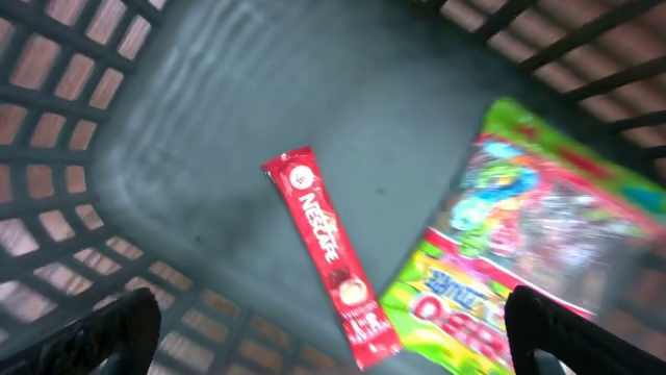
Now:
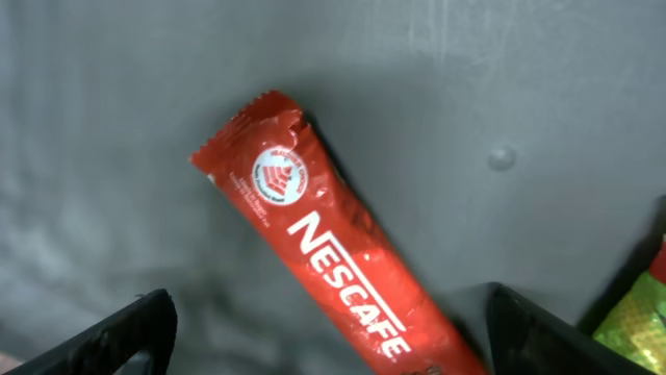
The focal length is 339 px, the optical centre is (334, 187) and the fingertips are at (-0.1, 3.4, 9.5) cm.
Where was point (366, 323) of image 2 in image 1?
[322, 243]
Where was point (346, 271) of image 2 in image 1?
[319, 220]
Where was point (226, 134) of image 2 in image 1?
[282, 159]
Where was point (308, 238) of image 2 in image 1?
[307, 203]
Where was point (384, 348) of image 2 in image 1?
[327, 257]
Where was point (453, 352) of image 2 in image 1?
[353, 263]
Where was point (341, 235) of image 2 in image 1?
[320, 206]
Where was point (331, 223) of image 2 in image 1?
[317, 200]
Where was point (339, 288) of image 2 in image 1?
[314, 226]
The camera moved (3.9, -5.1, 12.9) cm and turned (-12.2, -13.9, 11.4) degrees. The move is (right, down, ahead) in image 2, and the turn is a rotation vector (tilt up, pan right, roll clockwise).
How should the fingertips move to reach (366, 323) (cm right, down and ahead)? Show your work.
In image 1: (322, 243)
Lens distortion: small
Corrected for the turn = (322, 243) rotated by (12.2, 13.9, -11.4) degrees = (409, 164)
Parallax in y = 164 - 323 = -159 px
Pixels from centre = 164 - 187 = -23 px
Depth = (focal length · move down - pixels from centre · move ahead) / parallax = (339 · (-5.1) - (-23) · 12.9) / (-159) = (-1728.9 - (-296.7)) / (-159) = -1432.2 / (-159) = 9.0 cm
Right of the camera = (x - centre x) · depth / focal length = (366 - 334) · 9.0 / 339 = 0.8 cm
Down from the camera = (y - centre y) · depth / focal length = (323 - 187) · 9.0 / 339 = 3.6 cm
Offset = (right, down, depth) - fingertips = (0.8, 3.6, 9.0) - (-0.1, 3.4, 9.5) = (0.9, 0.2, -0.5) cm
Would closing now pinch that exact spot? yes
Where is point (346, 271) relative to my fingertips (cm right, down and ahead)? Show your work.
In image 1: (319, 220)
Lens distortion: small
Corrected for the turn = (319, 220) rotated by (12.2, 13.9, -11.4) degrees = (402, 142)
Parallax in y = 142 - 271 = -129 px
Pixels from centre = 142 - 187 = -45 px
Depth = (focal length · move down - pixels from centre · move ahead) / parallax = (339 · (-5.1) - (-45) · 12.9) / (-129) = (-1728.9 - (-580.5)) / (-129) = -1148.4 / (-129) = 8.9 cm
Right of the camera = (x - centre x) · depth / focal length = (346 - 334) · 8.9 / 339 = 0.3 cm
Down from the camera = (y - centre y) · depth / focal length = (271 - 187) · 8.9 / 339 = 2.2 cm
Offset = (right, down, depth) - fingertips = (0.3, 2.2, 8.9) - (-0.1, 3.4, 9.5) = (0.4, -1.2, -0.6) cm
Would closing now pinch that exact spot? maybe
